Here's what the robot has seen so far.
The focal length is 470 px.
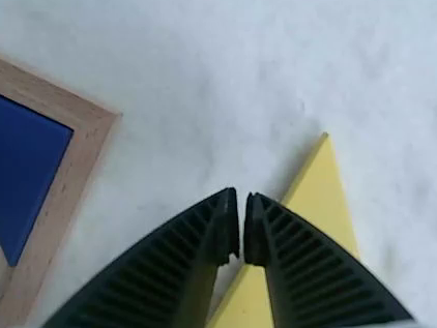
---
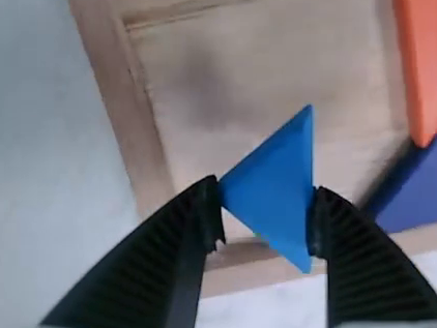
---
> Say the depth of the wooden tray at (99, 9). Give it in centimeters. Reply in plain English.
12.7 cm or so.
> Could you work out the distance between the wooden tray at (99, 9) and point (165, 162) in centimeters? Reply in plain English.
I'd say 4.7 cm.
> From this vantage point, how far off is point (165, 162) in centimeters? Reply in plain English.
The depth is 14.4 cm.
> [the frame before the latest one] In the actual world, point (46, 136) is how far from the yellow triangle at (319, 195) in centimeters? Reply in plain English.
It comes to 8.8 cm.
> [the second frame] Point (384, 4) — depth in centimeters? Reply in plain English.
That's 12.2 cm.
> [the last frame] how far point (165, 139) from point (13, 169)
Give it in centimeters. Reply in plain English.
Looks like 4.8 cm.
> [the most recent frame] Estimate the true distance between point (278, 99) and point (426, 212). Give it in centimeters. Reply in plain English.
That's roughly 5.9 cm.
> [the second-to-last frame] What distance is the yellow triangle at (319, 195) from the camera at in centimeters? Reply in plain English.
Close to 14.4 cm.
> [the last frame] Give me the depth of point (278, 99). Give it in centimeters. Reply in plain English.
That's 13.4 cm.
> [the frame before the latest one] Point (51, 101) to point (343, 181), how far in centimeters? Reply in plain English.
I get 9.5 cm.
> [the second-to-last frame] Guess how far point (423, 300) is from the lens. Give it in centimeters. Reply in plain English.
Somewhere near 14.9 cm.
